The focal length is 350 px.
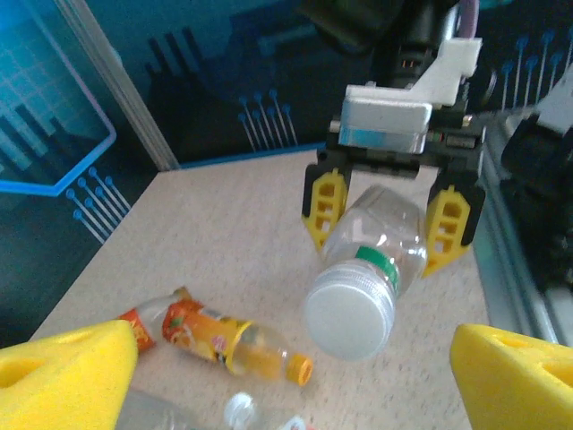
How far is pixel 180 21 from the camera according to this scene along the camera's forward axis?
0.687 m

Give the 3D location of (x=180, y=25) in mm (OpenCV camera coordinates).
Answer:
(-213, -378, 693)

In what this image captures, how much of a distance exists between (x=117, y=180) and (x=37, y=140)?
186mm

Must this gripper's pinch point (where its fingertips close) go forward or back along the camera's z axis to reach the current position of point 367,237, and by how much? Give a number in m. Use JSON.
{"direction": "forward", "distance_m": 0.100}

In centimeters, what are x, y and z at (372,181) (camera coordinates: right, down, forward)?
(15.3, -5.9, 62.2)

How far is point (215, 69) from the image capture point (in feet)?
2.436

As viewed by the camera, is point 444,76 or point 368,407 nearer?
point 444,76

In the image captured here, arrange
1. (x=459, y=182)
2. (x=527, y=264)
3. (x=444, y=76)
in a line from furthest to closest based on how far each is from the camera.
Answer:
(x=527, y=264)
(x=459, y=182)
(x=444, y=76)

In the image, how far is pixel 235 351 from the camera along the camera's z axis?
391mm

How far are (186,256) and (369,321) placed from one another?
1.738 feet

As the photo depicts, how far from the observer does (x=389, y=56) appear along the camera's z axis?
0.240m

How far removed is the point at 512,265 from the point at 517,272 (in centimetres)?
1.5

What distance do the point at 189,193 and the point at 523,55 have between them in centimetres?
70.0

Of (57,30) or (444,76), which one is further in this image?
(57,30)

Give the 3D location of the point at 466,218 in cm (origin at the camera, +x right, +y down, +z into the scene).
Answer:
(11.1, 0.2, 21.4)

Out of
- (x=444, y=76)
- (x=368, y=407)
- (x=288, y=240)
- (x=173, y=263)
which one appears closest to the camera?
(x=444, y=76)

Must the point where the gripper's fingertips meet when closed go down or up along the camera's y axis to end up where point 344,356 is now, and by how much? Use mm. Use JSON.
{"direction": "down", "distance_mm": 30}

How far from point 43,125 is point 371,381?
699 millimetres

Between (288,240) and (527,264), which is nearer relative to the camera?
(527,264)

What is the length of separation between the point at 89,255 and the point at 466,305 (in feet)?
2.255

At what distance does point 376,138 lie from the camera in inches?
6.62

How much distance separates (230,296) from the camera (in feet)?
1.732

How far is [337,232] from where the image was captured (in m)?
0.204

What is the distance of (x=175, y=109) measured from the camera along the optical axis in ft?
2.729

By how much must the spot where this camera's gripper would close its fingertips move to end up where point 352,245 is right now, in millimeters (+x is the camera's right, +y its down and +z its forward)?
(34, -17, 95)

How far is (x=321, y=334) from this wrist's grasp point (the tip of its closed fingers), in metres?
0.070

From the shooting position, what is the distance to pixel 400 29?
0.236 metres
